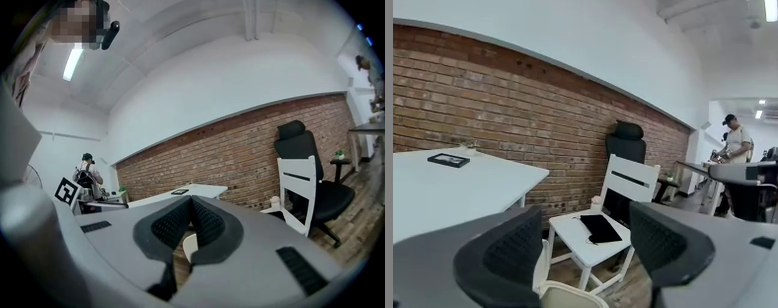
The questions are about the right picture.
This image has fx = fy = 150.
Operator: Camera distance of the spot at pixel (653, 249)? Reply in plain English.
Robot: Measured from the camera, the spot at pixel (653, 249) is 7.4 centimeters away.
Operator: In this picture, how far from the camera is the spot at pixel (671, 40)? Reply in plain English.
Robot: The spot at pixel (671, 40) is at a depth of 152.9 centimeters.
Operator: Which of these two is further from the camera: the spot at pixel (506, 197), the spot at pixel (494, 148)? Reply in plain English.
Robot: Of the spot at pixel (506, 197) and the spot at pixel (494, 148), the camera is farther from the spot at pixel (494, 148).
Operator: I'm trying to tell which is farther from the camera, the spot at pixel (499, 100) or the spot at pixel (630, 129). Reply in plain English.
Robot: As for the spot at pixel (499, 100) and the spot at pixel (630, 129), the farther away is the spot at pixel (630, 129).
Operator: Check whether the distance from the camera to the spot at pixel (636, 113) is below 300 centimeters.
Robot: Yes.
